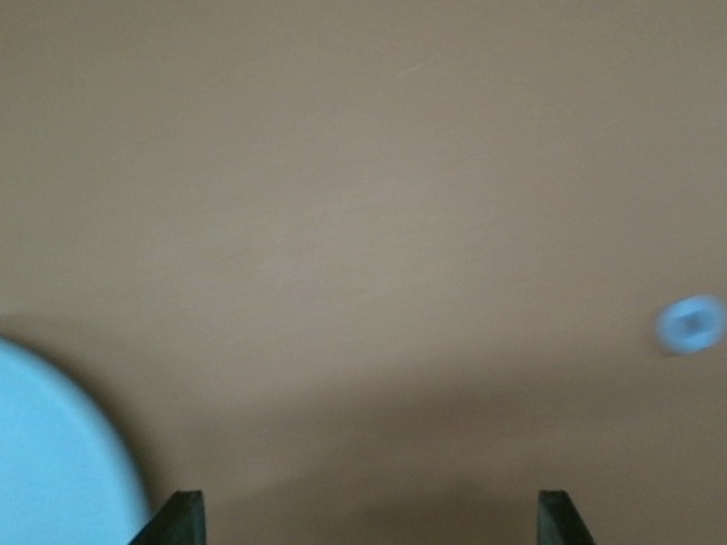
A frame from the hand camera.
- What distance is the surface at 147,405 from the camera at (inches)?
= 11
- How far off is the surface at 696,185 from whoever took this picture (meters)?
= 0.27
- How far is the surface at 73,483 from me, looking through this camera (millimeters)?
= 258
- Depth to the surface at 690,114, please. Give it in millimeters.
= 271
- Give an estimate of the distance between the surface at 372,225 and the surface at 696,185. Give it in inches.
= 6
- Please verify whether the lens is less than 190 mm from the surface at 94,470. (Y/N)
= N.
